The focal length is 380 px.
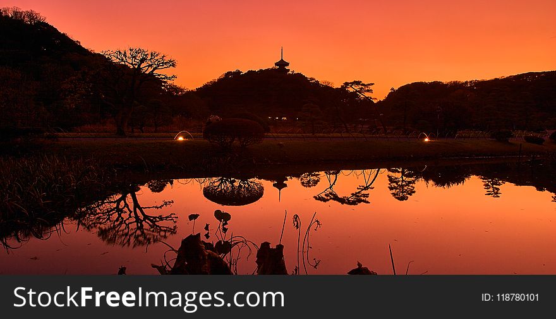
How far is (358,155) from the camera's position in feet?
80.9

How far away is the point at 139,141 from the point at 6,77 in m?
9.72

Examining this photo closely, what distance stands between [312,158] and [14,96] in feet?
55.0

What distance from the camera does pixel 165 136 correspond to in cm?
2627

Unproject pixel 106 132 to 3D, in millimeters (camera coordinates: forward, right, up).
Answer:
(28547, -12893, 1994)

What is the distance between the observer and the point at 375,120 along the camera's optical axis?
5550cm

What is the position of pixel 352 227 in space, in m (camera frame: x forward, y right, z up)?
(8.76, 1.73, -1.56)

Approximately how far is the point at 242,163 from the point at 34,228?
12.3 metres

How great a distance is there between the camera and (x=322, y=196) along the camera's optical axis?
1258 cm

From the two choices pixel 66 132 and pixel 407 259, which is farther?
pixel 66 132

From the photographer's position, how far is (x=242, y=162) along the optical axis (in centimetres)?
2017

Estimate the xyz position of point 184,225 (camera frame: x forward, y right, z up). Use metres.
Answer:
(8.75, -2.16, -1.53)

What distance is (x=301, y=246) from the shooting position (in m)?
7.22

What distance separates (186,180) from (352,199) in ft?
23.3

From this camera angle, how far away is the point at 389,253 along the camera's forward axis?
7.01 metres

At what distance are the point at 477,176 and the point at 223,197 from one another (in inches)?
508

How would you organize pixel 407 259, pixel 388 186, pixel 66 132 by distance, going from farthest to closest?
1. pixel 66 132
2. pixel 388 186
3. pixel 407 259

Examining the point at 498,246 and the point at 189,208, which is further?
the point at 189,208

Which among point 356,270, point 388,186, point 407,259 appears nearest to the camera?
point 356,270

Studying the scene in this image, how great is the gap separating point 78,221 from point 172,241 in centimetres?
313

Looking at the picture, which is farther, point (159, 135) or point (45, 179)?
point (159, 135)

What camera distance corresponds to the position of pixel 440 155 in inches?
1081

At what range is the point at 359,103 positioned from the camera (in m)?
59.4
